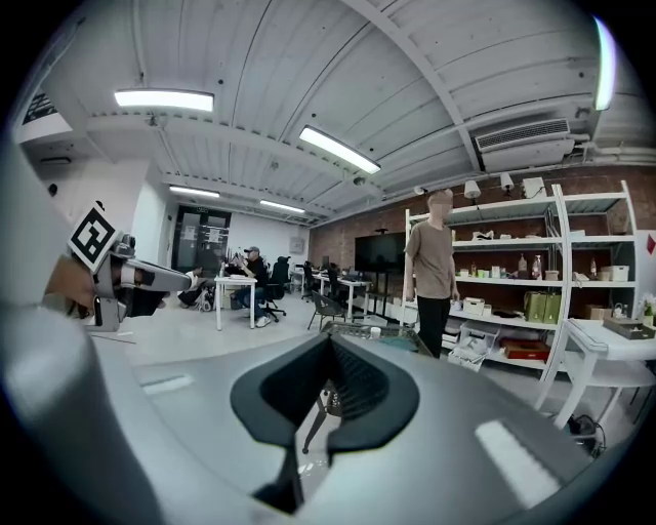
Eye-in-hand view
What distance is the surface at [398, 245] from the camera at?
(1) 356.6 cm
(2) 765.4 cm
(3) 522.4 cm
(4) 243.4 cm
4
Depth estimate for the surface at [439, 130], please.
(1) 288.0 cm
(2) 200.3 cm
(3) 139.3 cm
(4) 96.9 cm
3
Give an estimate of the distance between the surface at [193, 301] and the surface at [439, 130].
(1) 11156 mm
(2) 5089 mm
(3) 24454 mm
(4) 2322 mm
2
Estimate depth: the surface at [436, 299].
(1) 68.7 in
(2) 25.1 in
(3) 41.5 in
3
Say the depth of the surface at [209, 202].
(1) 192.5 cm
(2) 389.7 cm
2
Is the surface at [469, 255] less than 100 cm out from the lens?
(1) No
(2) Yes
1
